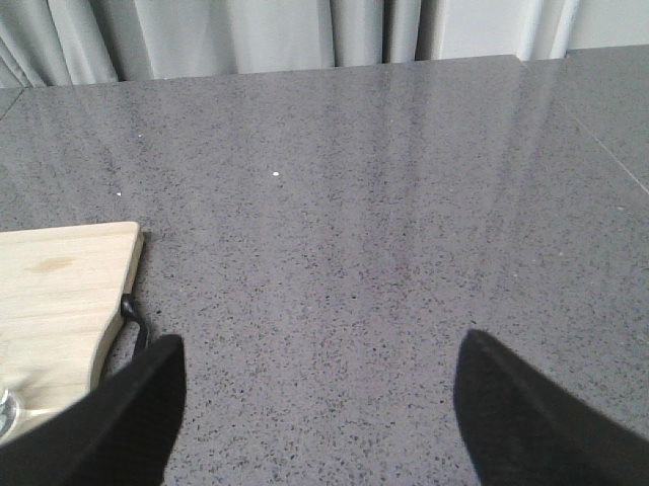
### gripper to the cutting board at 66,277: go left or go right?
Left, that's it.

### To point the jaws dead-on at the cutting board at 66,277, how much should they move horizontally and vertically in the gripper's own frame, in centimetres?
Move the gripper 19.6 cm left and 9.5 cm down.

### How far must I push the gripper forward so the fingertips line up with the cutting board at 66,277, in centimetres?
Something like 24.7 cm.

